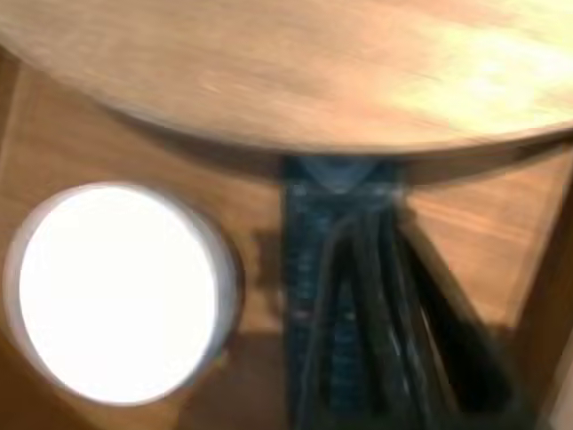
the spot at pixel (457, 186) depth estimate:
9.0 in.
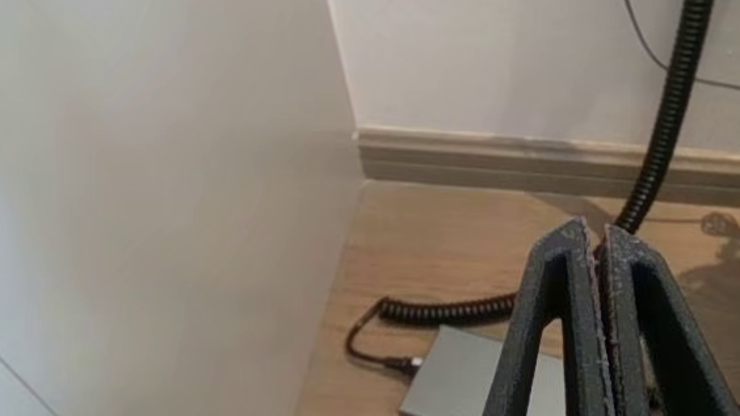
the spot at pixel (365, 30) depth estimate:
34.5 in.
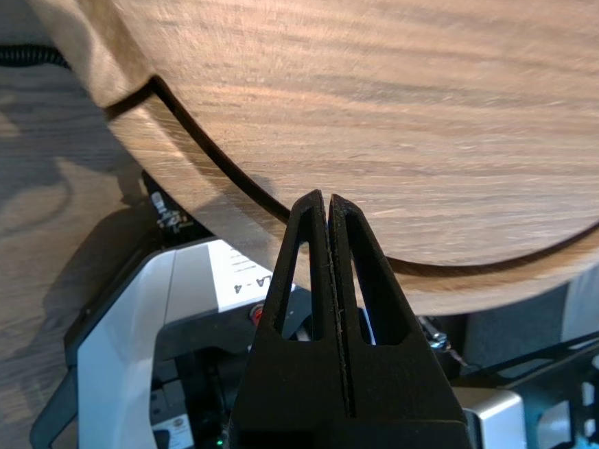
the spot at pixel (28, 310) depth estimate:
29.1 in.
